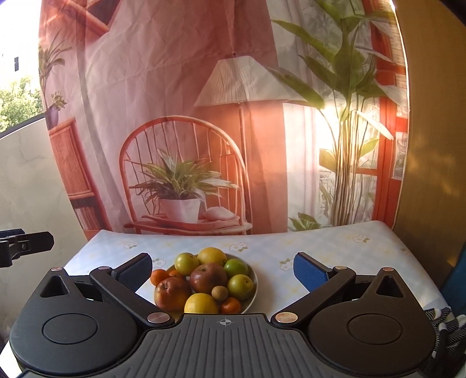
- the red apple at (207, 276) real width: 0.064 metres
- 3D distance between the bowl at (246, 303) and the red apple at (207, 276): 0.081 metres
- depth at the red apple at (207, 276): 0.353 metres
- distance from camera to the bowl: 0.336 metres
